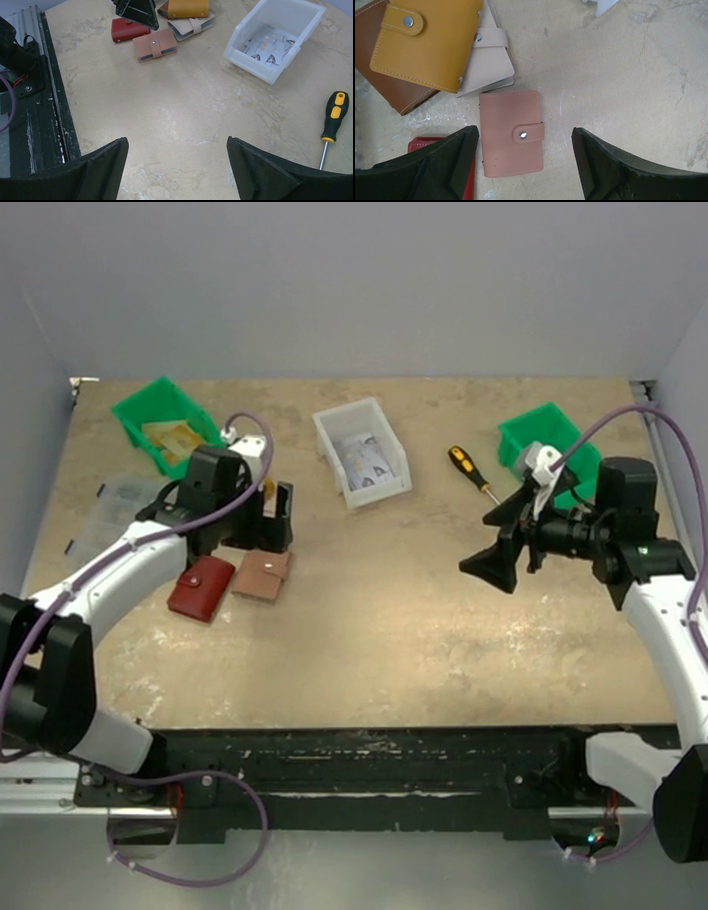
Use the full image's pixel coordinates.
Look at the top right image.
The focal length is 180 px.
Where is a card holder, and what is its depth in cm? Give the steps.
Position in the image: (506, 137)
Endpoints: (510, 92), (515, 175)
Size in the image = sqrt((515 - 510)^2 + (175 - 92)^2) = 83 px
Real size ≈ 10.3 cm
Distance from the camera = focal length * real size / size in the image = 180 * 10.3 / 83 = 22.3 cm
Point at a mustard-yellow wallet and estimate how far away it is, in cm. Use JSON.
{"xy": [426, 42], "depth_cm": 16.6}
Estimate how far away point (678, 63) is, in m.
0.28
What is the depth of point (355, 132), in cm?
20.9
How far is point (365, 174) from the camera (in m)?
0.05
